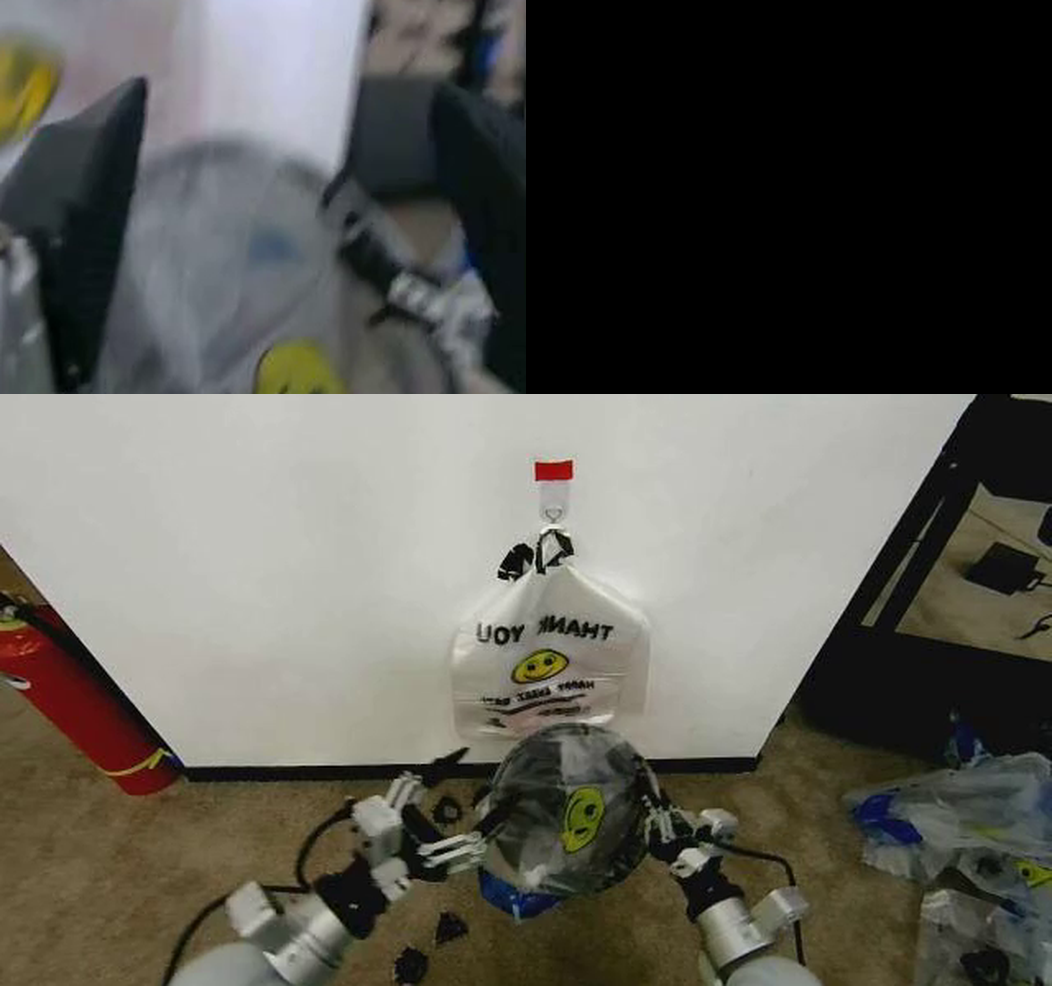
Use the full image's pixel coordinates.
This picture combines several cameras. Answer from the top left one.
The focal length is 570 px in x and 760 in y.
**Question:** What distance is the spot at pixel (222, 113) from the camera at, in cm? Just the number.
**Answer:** 64

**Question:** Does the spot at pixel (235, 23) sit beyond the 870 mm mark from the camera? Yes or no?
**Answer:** No.

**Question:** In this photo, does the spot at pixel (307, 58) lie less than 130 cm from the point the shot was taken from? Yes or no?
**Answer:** Yes.

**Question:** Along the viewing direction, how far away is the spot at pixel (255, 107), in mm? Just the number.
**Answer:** 674

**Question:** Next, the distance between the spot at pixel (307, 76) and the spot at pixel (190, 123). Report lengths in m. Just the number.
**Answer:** 0.20

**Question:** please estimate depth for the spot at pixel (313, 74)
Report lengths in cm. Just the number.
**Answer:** 74

